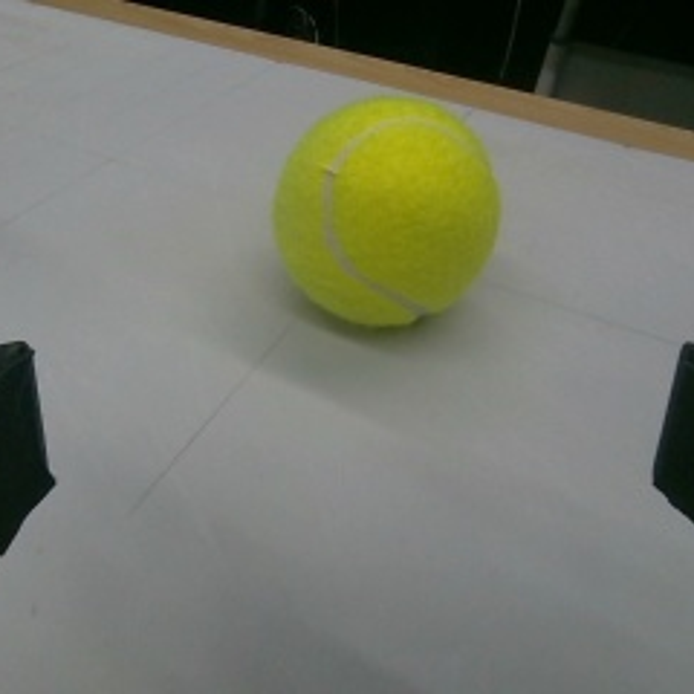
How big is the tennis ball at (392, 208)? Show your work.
True size ~ 6.0 cm
Edges: (282, 250), (491, 172)
Size in pixels = sqrt((491 - 282)**2 + (250 - 172)**2) = 223 px
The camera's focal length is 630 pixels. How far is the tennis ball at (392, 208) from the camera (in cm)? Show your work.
Distance from the camera = focal length * true size / size in pixels = 630 * 6.0 / 223 = 17.0 cm
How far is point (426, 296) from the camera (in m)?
0.174
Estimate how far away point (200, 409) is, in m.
0.172
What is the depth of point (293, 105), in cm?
32.5
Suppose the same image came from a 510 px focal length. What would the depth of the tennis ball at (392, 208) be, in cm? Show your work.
Distance from the camera = focal length * true size / size in pixels = 510 * 6.0 / 223 = 13.7 cm
